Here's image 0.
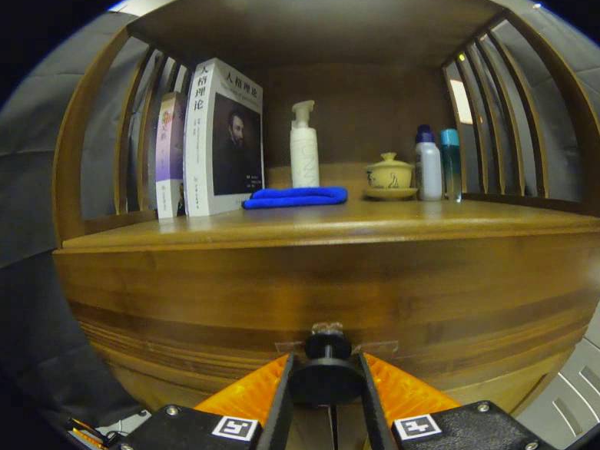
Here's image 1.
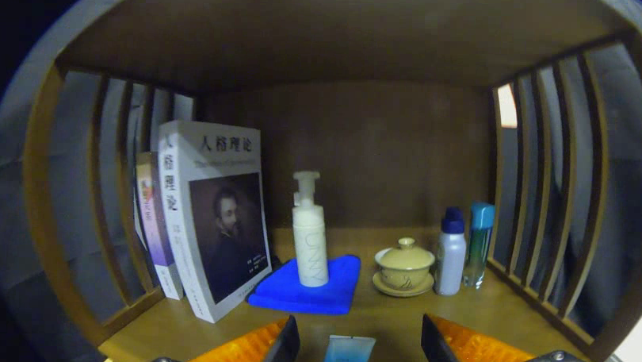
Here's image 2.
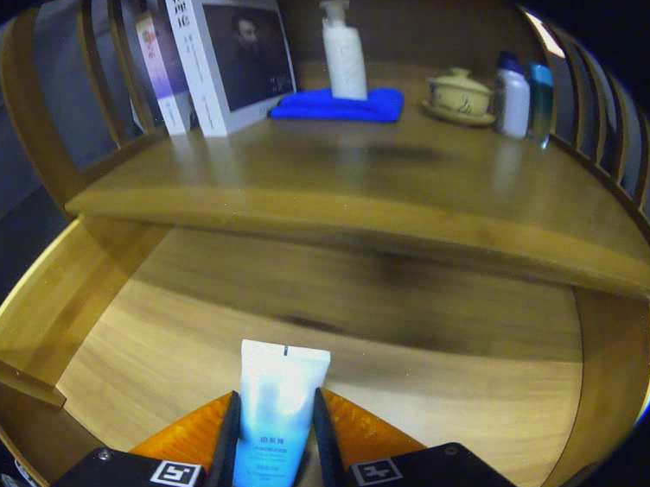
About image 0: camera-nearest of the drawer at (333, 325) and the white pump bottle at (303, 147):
drawer
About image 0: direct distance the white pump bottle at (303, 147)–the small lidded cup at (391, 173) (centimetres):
13.8
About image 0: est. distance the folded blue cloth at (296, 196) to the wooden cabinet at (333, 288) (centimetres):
21.3
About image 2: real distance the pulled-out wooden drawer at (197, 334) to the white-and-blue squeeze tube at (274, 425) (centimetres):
13.2
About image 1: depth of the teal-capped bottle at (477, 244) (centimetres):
30.1
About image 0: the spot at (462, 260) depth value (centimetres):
12.4
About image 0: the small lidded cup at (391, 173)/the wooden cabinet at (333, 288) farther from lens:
small lidded cup
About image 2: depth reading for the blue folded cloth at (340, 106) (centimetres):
26.8
